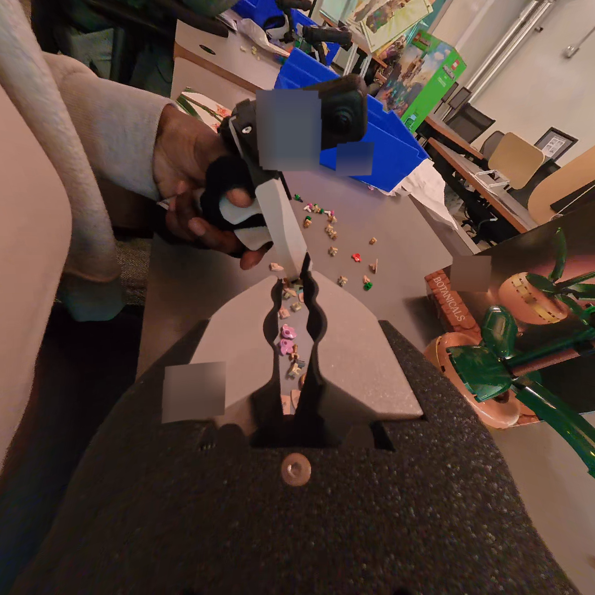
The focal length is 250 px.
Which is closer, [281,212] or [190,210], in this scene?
[281,212]

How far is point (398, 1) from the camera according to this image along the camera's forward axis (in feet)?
2.58

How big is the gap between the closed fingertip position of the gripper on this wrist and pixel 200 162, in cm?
11.9

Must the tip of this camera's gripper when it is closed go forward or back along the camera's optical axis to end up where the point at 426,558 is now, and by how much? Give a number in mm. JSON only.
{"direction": "back", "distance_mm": 104}

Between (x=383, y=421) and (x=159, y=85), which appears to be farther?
(x=159, y=85)

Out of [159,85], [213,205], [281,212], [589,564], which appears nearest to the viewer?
[281,212]

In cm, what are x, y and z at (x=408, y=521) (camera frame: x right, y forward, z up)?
(1.9, 4.3, -3.9)

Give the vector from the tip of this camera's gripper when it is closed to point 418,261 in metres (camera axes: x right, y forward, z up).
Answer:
(0.220, 0.308, 0.055)

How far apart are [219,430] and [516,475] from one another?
0.35 meters

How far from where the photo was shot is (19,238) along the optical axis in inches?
4.04

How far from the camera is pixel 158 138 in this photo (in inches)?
7.44

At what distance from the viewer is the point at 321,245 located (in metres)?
0.34

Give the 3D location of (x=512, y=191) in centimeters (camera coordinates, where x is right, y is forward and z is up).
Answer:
(193.3, 224.2, 95.6)

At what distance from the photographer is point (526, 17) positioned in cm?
398.8

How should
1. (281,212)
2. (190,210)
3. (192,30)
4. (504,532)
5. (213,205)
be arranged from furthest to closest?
(192,30)
(190,210)
(213,205)
(281,212)
(504,532)

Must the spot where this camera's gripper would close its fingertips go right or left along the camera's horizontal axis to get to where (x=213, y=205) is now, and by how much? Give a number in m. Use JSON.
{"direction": "left", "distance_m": 0.054}

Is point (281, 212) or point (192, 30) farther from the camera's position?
point (192, 30)

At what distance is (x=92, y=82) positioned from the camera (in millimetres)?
174

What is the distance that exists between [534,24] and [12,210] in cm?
676.9

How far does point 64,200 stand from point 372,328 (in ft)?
0.56

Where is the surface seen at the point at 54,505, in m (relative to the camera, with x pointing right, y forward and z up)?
(-0.160, 0.164, -0.137)

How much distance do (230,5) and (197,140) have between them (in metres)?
0.78

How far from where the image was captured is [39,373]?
0.18 meters

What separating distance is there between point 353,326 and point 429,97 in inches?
40.94

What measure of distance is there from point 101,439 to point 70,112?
22.7 cm

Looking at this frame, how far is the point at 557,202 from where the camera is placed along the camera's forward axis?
35.7 centimetres

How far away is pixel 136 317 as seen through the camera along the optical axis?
31.5 cm
